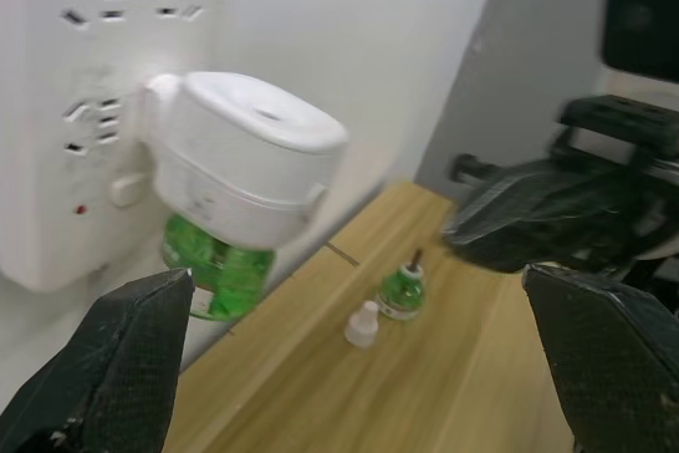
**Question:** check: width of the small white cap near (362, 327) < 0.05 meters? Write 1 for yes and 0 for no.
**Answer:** 1

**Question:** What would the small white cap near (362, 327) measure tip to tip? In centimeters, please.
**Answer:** roughly 4.2 centimeters

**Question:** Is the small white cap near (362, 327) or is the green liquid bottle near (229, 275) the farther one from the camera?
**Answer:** the small white cap

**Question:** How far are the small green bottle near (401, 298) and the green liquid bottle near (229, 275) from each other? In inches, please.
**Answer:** roughly 11.9 inches

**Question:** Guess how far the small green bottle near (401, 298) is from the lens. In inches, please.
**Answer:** roughly 18.4 inches

